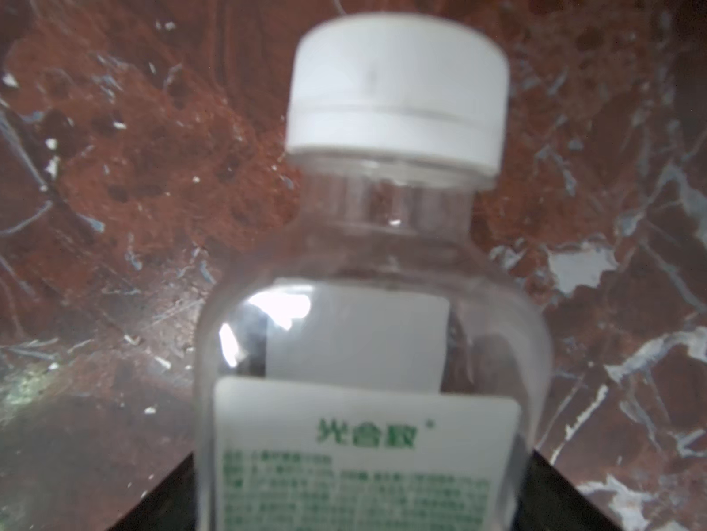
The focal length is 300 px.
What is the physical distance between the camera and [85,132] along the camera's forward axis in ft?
0.263

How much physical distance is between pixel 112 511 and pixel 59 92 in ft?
0.411

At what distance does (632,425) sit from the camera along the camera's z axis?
10.2cm

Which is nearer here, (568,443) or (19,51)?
(19,51)

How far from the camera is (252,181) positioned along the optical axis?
0.083m

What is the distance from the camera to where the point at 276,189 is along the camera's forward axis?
8.4 centimetres

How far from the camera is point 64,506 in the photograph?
10.5 cm

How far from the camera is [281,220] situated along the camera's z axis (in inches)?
3.37

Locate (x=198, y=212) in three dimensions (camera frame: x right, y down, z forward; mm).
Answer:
(-43, -14, 85)

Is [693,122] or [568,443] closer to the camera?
[693,122]

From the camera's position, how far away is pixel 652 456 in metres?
0.105

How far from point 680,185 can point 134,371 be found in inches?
6.78

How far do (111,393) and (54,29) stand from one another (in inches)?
3.72

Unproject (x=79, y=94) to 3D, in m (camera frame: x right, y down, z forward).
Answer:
(-0.070, -0.041, 0.078)

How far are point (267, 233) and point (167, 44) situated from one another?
4.9cm

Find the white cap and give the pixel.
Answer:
[399, 87]

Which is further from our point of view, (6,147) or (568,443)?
(568,443)

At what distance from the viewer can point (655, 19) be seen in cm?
7.6
